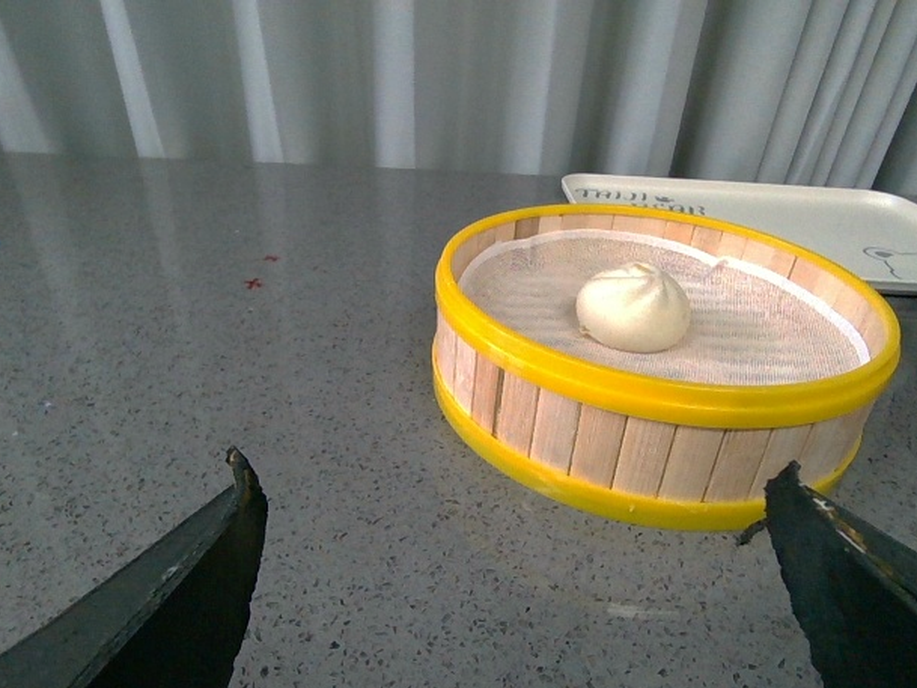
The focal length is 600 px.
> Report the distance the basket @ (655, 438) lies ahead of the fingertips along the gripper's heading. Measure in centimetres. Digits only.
10
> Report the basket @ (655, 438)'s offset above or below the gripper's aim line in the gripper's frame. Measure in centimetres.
down by 6
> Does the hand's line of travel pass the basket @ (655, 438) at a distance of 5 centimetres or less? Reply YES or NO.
NO.
